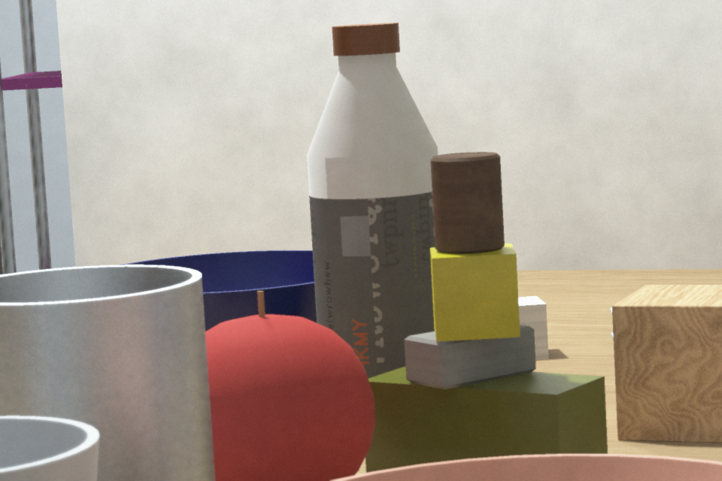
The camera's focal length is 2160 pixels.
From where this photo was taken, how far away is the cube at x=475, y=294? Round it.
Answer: 87 cm
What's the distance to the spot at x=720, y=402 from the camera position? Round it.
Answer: 93 cm
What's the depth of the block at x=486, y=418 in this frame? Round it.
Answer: 87 cm
